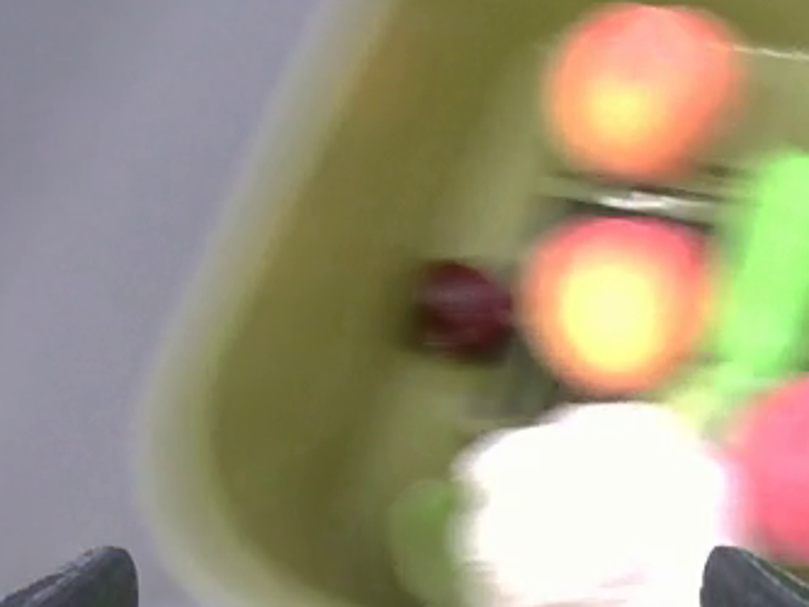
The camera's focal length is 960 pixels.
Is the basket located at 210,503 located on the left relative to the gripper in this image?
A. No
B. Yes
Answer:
B
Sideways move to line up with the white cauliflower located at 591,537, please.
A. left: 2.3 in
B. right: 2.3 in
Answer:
B
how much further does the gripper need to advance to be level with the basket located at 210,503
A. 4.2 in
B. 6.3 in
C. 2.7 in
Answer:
A
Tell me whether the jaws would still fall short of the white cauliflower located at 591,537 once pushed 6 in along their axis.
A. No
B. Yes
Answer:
A
